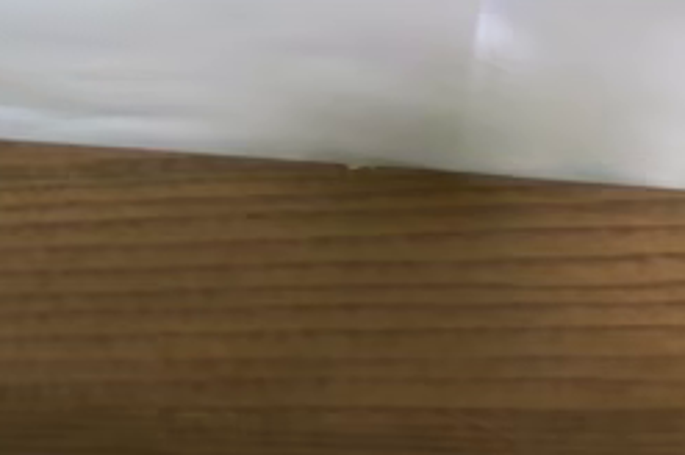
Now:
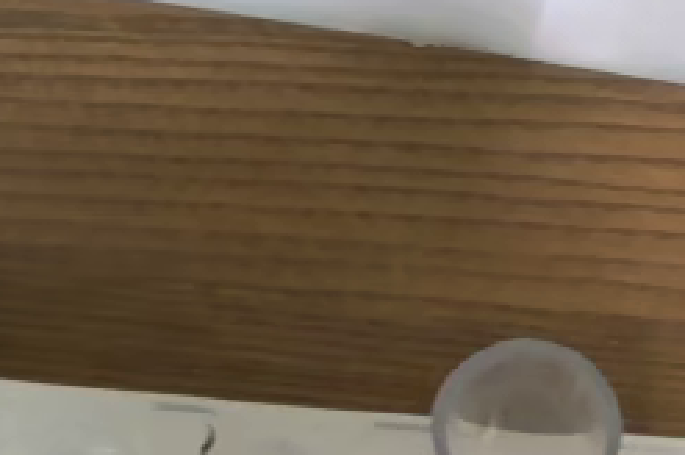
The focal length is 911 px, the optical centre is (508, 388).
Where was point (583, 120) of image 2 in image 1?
[513, 226]
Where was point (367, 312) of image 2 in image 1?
[316, 425]
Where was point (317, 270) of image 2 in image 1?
[268, 389]
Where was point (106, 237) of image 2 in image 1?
[71, 372]
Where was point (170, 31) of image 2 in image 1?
[125, 174]
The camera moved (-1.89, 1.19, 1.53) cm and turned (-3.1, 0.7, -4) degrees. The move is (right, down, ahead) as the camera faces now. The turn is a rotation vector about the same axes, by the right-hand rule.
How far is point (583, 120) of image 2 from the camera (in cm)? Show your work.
Same point in image 1: (513, 226)
Lens distortion: small
Corrected for the turn = (513, 226) rotated by (3.1, -0.7, 4) degrees = (515, 175)
Shift in x = 515 − 583 = -68 px
Pixels from centre = 515 − 508 = 7 px
Depth = (focal length × move right − pixels from centre × move ahead) / shift = (911 × (-1.89) − 7 × 1.53) / (-68) = (-1721.79 − 10.71) / (-68) = -1732.5 / (-68) = 25.5 cm
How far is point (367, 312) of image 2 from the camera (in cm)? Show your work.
Same point in image 1: (316, 425)
Lens distortion: small
Corrected for the turn = (316, 425) rotated by (3.1, -0.7, 4) degrees = (304, 362)
Shift in x = 304 − 367 = -63 px
Pixels from centre = 304 − 508 = -204 px
Depth = (focal length × move right − pixels from centre × move ahead) / shift = (911 × (-1.89) − (-204) × 1.53) / (-63) = (-1721.79 − (-312.12)) / (-63) = -1409.67 / (-63) = 22.4 cm
